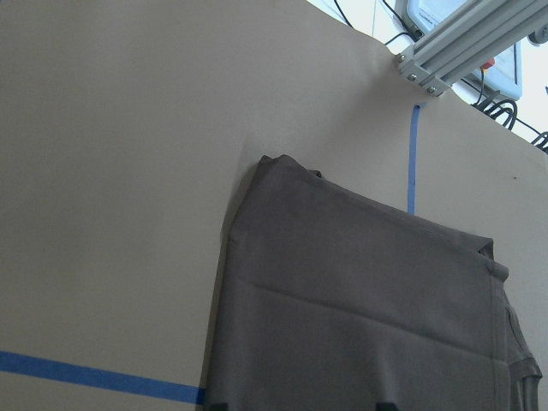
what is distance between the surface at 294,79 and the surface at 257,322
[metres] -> Just about 0.24 m.
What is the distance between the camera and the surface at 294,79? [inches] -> 16 in.
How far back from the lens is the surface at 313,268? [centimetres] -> 34 cm or so.
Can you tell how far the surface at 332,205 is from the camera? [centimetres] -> Close to 37 cm.
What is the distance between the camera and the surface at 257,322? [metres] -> That's 0.30 m.
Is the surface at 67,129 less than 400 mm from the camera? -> yes
